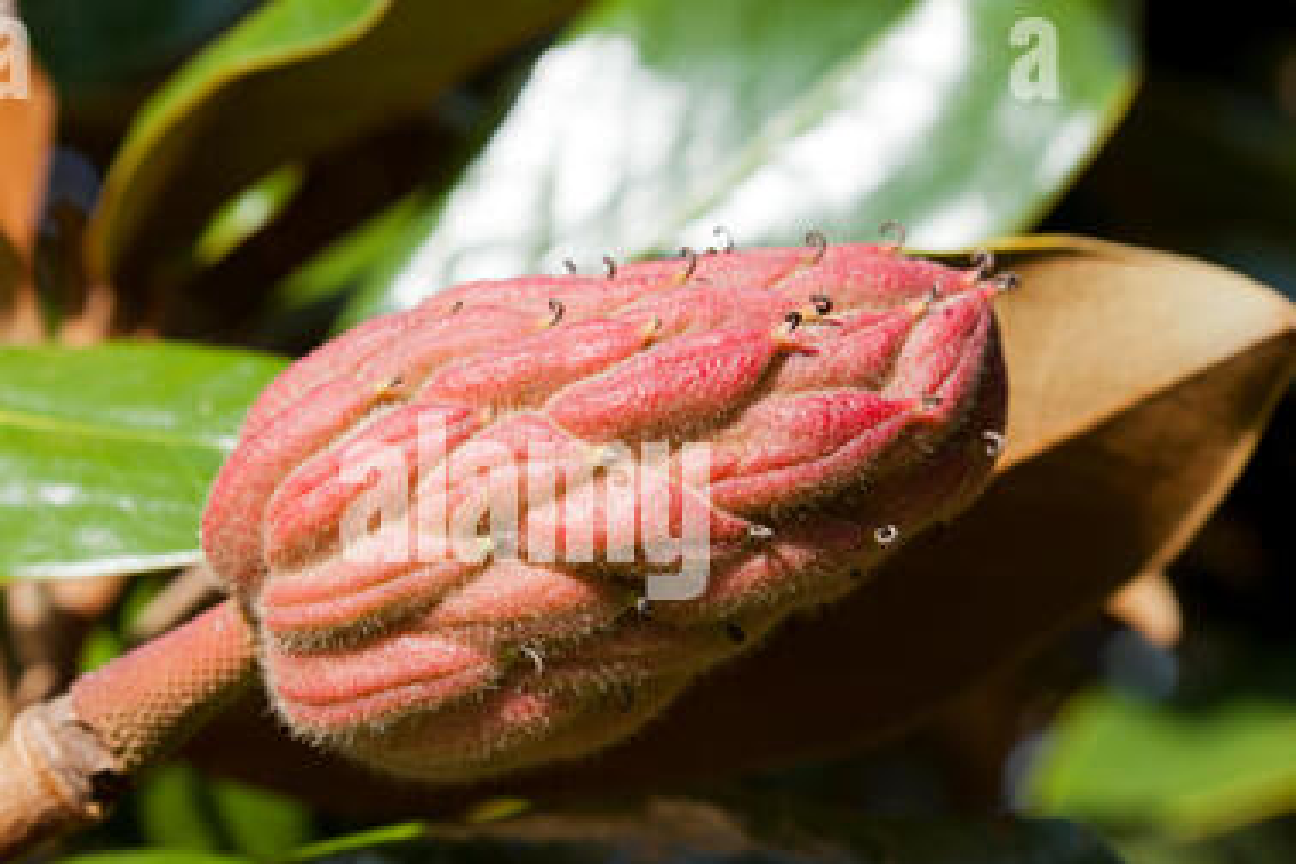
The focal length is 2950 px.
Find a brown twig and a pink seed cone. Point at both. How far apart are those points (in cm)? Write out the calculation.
Brown twig: at (49, 780), depth: about 33.3 cm
Pink seed cone: at (594, 492), depth: about 30.2 cm
Offset across the image: about 6.9 cm
Depth offset = 33.3 - 30.2 = 3.1 cm
Total distance = sqrt(offset across the image^2 + depth offset^2) = sqrt(6.9^2 + 3.1^2) = 7.6 cm
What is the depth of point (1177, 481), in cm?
37.4
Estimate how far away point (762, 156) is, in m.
0.43
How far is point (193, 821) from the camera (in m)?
0.46
